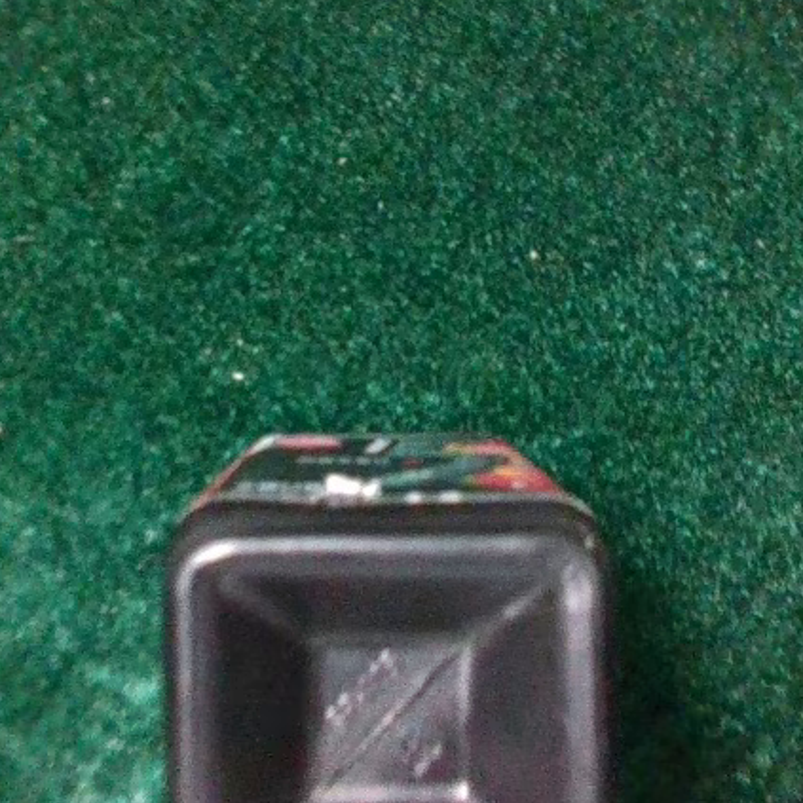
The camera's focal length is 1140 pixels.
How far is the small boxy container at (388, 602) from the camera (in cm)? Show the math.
Actual span: about 3.7 cm
Edges: (168, 630), (606, 630)
Span in pixels = 606 - 168 = 438 px
Depth = focal length * actual span / span in pixels = 1140 * 3.7 / 438 = 9.6 cm
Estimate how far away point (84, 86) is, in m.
0.172
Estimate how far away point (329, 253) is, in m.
0.174
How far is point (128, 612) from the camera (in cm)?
17.5
